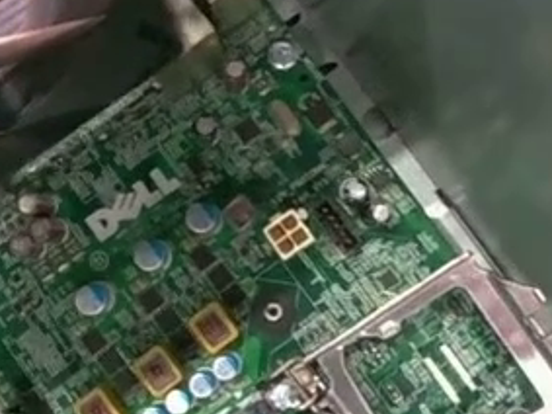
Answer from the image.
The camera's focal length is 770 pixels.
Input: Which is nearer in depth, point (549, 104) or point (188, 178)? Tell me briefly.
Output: It looks like point (549, 104) is nearer.
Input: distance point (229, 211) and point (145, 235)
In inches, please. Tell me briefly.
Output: It's about 1.0 inches.
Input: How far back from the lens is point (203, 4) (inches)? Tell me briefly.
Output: About 7.5 inches.
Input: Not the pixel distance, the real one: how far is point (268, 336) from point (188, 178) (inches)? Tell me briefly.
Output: Around 1.9 inches, point to point.
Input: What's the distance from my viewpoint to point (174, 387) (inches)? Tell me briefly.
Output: 8.1 inches from the camera.
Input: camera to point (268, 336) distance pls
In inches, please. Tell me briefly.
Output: It's 8.2 inches away.
